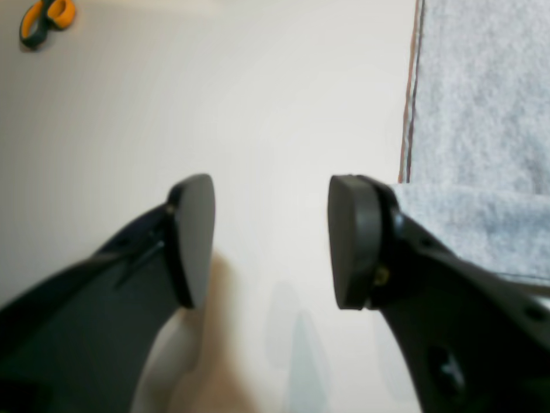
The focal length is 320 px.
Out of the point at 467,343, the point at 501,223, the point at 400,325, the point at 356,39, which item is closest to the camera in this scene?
the point at 467,343

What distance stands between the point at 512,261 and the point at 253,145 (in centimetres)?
17.6

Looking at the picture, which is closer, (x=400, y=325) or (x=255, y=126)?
(x=400, y=325)

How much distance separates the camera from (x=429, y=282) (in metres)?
0.073

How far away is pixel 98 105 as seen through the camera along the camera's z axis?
0.315 meters

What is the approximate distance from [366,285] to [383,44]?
21.4 centimetres

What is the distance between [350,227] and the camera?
0.089 metres

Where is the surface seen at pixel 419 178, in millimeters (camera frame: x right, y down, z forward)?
(88, -17, 191)

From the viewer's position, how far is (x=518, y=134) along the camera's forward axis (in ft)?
0.594

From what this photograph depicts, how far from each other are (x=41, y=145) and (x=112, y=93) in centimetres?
8.7

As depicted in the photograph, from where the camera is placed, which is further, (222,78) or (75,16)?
(75,16)

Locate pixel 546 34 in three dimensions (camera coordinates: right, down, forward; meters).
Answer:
(0.173, -0.110, 0.198)

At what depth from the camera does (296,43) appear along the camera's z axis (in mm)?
268

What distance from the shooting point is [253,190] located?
0.227 meters

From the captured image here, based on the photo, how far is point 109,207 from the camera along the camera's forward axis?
262 mm

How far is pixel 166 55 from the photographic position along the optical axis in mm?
315

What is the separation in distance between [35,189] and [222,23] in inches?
9.29

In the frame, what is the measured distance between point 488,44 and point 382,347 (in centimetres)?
20.6

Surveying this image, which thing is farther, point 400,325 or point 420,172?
point 420,172

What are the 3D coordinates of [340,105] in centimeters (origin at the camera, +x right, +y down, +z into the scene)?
(4.8, -7.3, 23.0)

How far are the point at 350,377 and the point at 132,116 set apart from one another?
10.83 inches

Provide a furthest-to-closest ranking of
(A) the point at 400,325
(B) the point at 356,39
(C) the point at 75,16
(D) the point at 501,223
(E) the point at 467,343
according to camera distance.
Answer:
(C) the point at 75,16 > (B) the point at 356,39 > (D) the point at 501,223 > (A) the point at 400,325 > (E) the point at 467,343

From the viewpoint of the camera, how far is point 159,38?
1.080 feet
